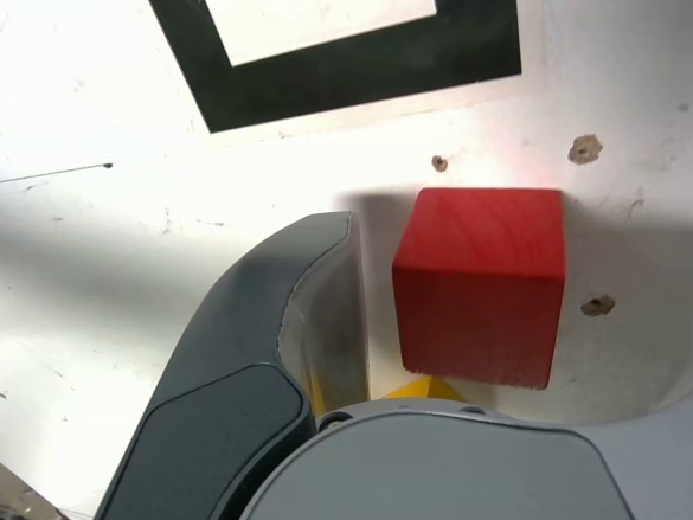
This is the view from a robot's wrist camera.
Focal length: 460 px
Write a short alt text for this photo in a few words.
Red block beside a grey robot gripper

In this picture, how far from the camera is the red cube seen at <481, 284>?
Approx. 4.2 inches

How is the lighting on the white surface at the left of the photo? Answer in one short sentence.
It is very bright and looks washed out in places, with a soft shadow across it.

What distance separates the spot at pixel <190, 200> from the camera?
Approx. 6.9 inches

What is the range offset of the spot at pixel <282, 224> behind the spot at pixel <646, 226>?
Approx. 1.6 inches

The spot at pixel <284, 406> — depth?
Approx. 2.7 inches

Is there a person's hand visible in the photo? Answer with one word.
No

